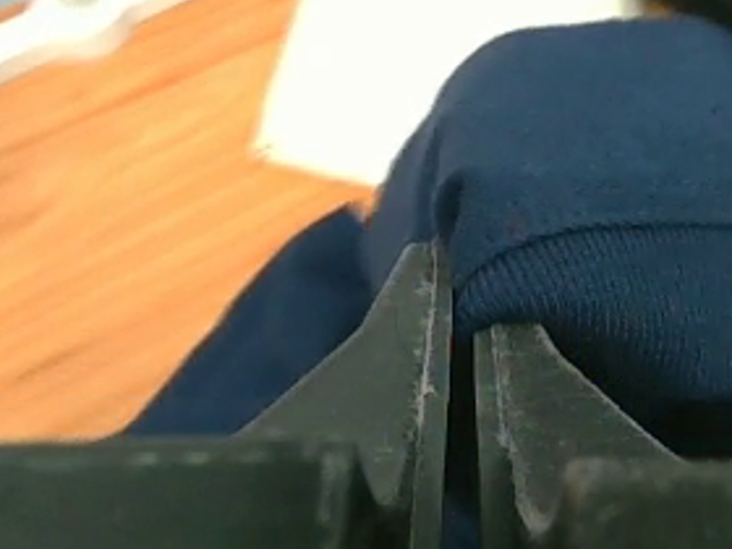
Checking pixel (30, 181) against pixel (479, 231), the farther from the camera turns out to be pixel (30, 181).
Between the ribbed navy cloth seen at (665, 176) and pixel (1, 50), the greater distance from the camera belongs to pixel (1, 50).
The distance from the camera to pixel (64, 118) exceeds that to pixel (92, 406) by 93 millimetres.
